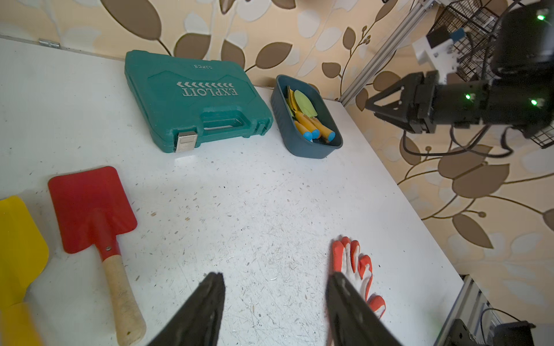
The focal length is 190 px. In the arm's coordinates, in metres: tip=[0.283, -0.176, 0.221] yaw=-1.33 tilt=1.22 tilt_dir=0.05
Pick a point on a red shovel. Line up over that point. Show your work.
Red shovel: pixel (95, 215)
Spot straight below the gripper: (195, 321)
Error right in the picture ≈ -0.148 m
Error up in the picture ≈ 0.094 m
Picture right, in the arm's axes = (cos(yaw), sin(yaw)) = (cos(-1.33), sin(-1.33)) = (0.238, -0.971)
Picture up, in the arm's axes = (-sin(yaw), cos(yaw)) = (0.971, 0.238)
Move = error right * picture right + error up * picture up = -0.148 * (0.238, -0.971) + 0.094 * (0.971, 0.238) = (0.056, 0.166) m
New position = tip + move = (0.283, -0.176) + (0.056, 0.166) = (0.339, -0.010) m
Length of the move = sqrt(0.056^2 + 0.166^2) = 0.175 m
Lined up to begin with (within 0.02 m)? 0.175 >= 0.02, so no
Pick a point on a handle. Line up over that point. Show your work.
Handle: pixel (127, 316)
Spot straight below the gripper: (195, 321)
Error right in the picture ≈ -0.071 m
Error up in the picture ≈ -0.002 m
Picture right, in the arm's axes = (cos(yaw), sin(yaw)) = (cos(-1.33), sin(-1.33)) = (0.238, -0.971)
Picture up, in the arm's axes = (-sin(yaw), cos(yaw)) = (0.971, 0.238)
Move = error right * picture right + error up * picture up = -0.071 * (0.238, -0.971) + (-0.002) * (0.971, 0.238) = (-0.019, 0.068) m
New position = tip + move = (0.283, -0.176) + (-0.019, 0.068) = (0.264, -0.108) m
Length of the move = sqrt((-0.019)^2 + 0.068^2) = 0.071 m
Lined up to begin with (within 0.02 m)? 0.071 >= 0.02, so no
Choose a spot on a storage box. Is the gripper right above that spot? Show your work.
Storage box: pixel (316, 149)
Spot straight below the gripper: (195, 321)
Error right in the picture ≈ 0.192 m
Error up in the picture ≈ 0.327 m
Picture right, in the arm's axes = (cos(yaw), sin(yaw)) = (cos(-1.33), sin(-1.33)) = (0.238, -0.971)
Picture up, in the arm's axes = (-sin(yaw), cos(yaw)) = (0.971, 0.238)
Move = error right * picture right + error up * picture up = 0.192 * (0.238, -0.971) + 0.327 * (0.971, 0.238) = (0.363, -0.109) m
New position = tip + move = (0.283, -0.176) + (0.363, -0.109) = (0.646, -0.285) m
Length of the move = sqrt(0.363^2 + (-0.109)^2) = 0.379 m
Lined up (within 0.02 m)? 0.379 >= 0.02, so no
